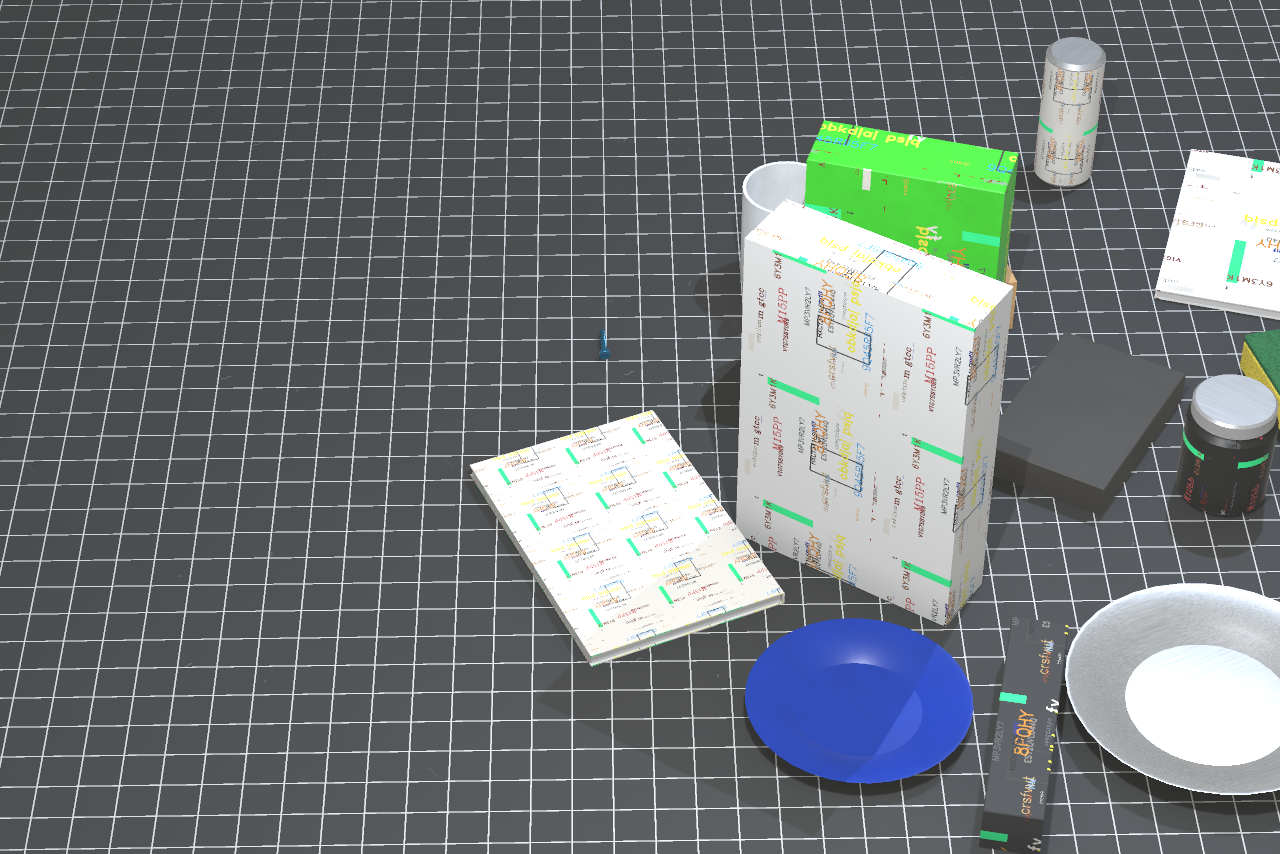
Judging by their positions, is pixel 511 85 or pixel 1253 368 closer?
pixel 1253 368

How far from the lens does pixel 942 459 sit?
214.5cm

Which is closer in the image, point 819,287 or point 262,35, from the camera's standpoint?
point 819,287

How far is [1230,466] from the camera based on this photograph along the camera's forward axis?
7.551ft

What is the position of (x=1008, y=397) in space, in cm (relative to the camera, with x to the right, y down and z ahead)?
(30.9, -2.5, 245.4)

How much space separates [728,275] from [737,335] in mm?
84

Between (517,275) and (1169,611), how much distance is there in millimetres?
675

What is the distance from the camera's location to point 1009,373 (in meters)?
2.477

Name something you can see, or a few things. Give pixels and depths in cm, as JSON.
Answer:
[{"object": "jar", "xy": [1228, 444], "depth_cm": 229.0}, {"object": "plate", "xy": [1184, 685], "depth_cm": 219.4}]

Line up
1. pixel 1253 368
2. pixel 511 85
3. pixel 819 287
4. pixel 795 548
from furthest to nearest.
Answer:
1. pixel 511 85
2. pixel 1253 368
3. pixel 795 548
4. pixel 819 287

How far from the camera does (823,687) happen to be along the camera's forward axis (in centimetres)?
219.2

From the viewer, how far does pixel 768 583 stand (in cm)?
226.7

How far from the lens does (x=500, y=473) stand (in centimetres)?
236.4

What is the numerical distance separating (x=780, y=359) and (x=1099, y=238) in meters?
0.547

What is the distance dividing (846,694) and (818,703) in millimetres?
23

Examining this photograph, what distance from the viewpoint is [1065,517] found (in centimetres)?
234.1

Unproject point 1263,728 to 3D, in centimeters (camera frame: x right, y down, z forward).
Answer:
(46.1, 22.3, 216.0)

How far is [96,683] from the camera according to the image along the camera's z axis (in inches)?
86.64
